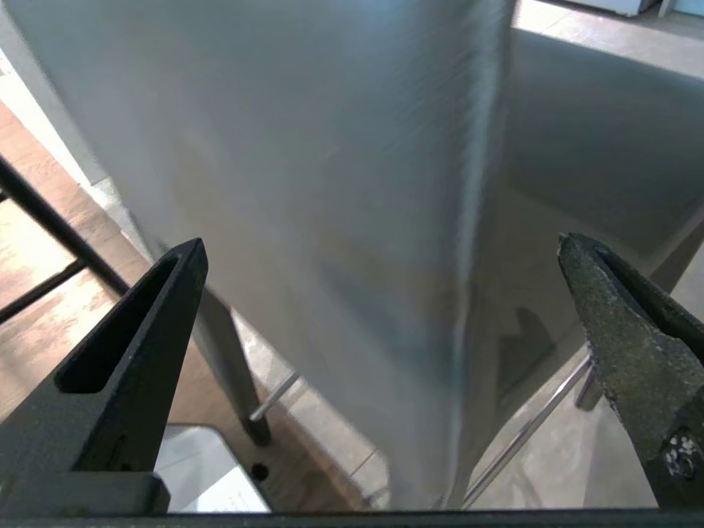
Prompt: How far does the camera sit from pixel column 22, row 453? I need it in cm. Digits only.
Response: 6.3

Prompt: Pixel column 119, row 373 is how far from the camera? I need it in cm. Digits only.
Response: 7.7

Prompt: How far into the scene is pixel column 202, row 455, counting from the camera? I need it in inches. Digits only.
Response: 22.3

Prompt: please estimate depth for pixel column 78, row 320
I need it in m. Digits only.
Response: 1.019

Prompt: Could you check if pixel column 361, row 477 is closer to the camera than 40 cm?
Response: no

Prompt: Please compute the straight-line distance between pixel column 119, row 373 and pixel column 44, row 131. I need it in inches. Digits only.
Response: 72.4

